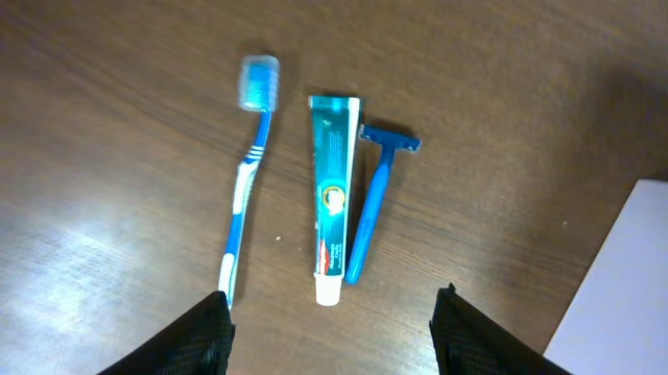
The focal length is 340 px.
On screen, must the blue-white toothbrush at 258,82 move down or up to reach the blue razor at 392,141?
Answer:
Down
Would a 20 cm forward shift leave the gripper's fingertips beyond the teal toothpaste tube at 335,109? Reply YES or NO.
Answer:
YES
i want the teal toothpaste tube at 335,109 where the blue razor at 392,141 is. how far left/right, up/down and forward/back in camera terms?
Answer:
Right 3.9 cm, then down 2.1 cm, then forward 0.0 cm
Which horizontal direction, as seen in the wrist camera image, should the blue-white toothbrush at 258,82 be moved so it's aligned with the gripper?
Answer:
Right
